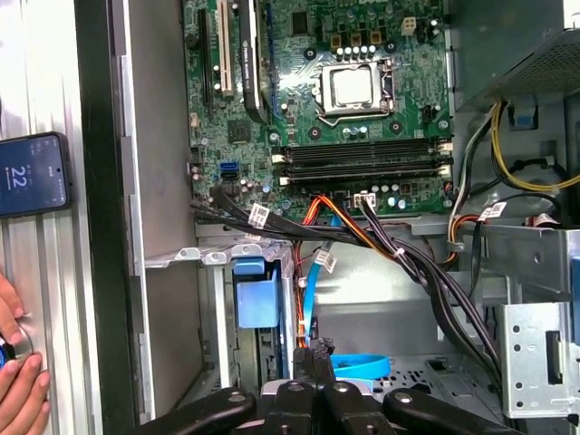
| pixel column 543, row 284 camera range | 207 mm |
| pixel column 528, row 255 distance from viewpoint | 219 mm |
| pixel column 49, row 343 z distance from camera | 380 mm |
